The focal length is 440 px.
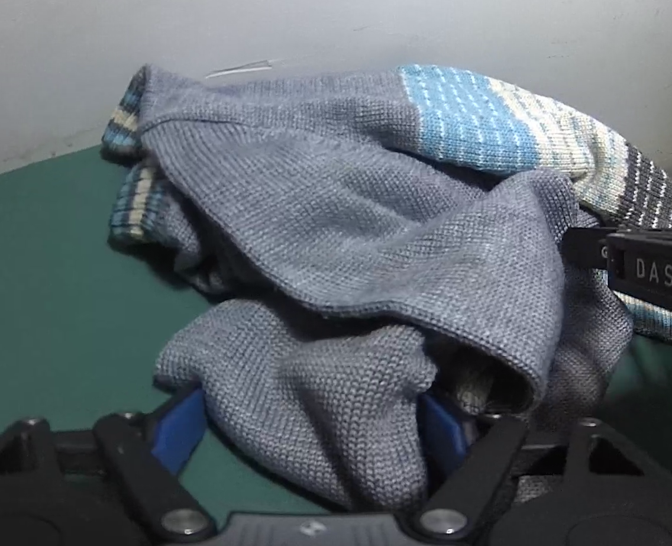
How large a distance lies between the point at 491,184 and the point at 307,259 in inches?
4.48

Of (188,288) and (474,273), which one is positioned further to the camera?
(188,288)

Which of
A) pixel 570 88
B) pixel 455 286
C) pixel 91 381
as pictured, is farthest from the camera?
pixel 570 88

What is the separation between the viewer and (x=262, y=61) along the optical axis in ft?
0.880

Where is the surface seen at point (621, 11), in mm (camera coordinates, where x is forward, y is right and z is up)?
(304, 280, 256)

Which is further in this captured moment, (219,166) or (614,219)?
(614,219)

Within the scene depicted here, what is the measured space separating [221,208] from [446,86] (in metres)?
0.162

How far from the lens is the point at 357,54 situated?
0.288 meters

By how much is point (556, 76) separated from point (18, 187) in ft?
1.489

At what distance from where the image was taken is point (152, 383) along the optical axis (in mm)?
167

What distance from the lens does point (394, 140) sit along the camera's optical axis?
0.209 metres

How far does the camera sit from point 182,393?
137 millimetres

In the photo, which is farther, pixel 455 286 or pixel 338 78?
pixel 338 78

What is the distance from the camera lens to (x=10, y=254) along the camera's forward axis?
197 mm

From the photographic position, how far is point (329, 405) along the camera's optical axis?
129mm

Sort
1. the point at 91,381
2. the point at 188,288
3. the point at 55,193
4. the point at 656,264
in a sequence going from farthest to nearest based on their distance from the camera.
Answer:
the point at 55,193 → the point at 188,288 → the point at 91,381 → the point at 656,264

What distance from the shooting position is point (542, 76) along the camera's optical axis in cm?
35.0

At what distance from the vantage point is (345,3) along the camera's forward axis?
253 mm

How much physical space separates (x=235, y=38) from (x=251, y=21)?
1.5cm

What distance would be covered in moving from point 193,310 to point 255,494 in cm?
8.6

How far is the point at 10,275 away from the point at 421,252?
0.678 feet

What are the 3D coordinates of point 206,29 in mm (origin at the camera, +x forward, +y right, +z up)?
(237, -79, 153)

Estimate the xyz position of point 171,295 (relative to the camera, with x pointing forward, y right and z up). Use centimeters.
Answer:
(19.4, -7.6, -1.0)
